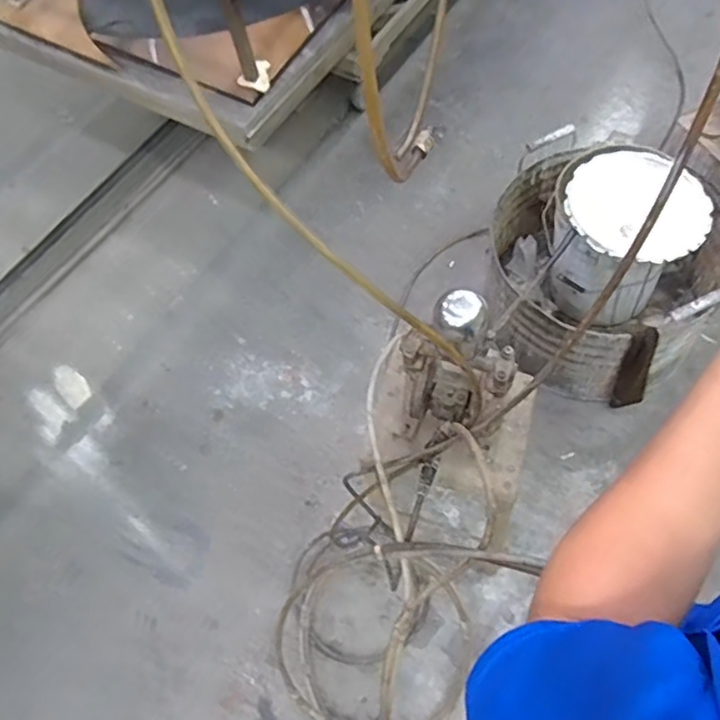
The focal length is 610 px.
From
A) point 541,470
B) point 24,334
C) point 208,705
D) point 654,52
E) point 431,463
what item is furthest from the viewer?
point 654,52

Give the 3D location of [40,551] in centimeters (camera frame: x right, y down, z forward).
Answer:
(-78.1, 47.1, 152.6)

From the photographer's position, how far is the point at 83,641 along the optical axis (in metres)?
1.422

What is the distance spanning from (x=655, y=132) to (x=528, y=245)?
0.715 meters

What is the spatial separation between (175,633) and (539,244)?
4.485 ft

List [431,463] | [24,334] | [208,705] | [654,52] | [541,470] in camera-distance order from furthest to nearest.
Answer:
[654,52]
[24,334]
[541,470]
[208,705]
[431,463]

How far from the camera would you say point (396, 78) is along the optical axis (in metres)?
2.026

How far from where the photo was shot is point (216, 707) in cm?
131.6

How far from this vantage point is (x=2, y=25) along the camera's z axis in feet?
6.126

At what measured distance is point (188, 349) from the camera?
177.0 centimetres

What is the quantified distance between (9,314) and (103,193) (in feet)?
1.645

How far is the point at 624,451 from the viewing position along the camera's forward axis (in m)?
1.476

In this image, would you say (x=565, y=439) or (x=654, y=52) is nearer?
(x=565, y=439)

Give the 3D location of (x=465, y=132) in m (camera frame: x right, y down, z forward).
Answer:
(0.356, -0.766, 2.073)

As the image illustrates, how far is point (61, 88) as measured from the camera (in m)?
2.243

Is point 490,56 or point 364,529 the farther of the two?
point 490,56

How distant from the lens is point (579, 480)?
1458 mm

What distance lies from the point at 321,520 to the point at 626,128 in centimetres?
159.9

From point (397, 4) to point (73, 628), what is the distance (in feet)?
6.576

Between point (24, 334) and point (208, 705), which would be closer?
point (208, 705)

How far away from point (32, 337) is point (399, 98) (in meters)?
1.357

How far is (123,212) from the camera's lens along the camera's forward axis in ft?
6.587

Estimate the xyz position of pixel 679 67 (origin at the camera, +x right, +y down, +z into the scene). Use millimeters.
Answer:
(1092, -996, 2073)
